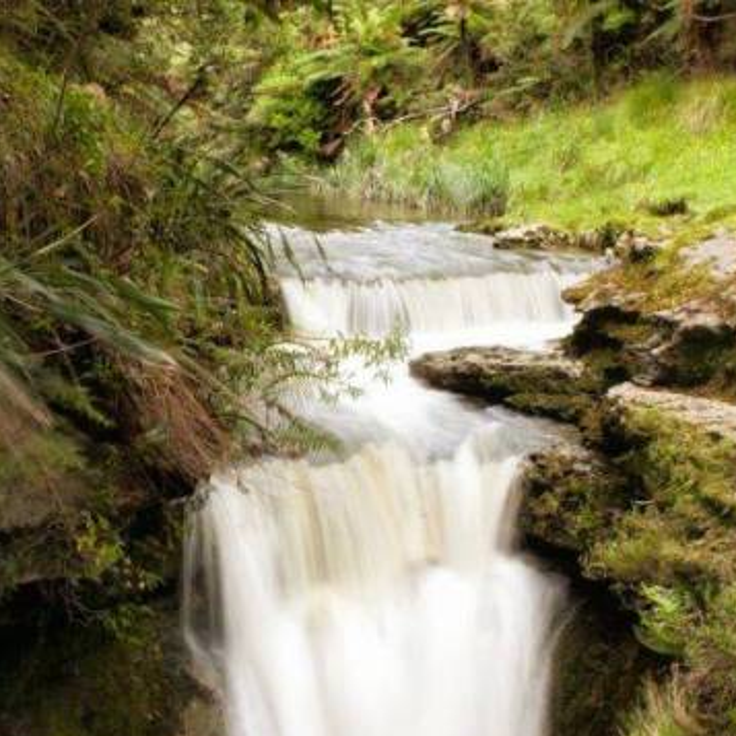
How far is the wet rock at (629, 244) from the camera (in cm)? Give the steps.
Opposite edges: (606, 246), (656, 255)
Physical size ~ 33.8 cm
Apparent size = sqrt((656 - 606)**2 + (255 - 246)**2) = 51 px
Focal length ~ 950 px
Depth = focal length * physical size / apparent size = 950 * 33.8 / 51 = 629.6 cm
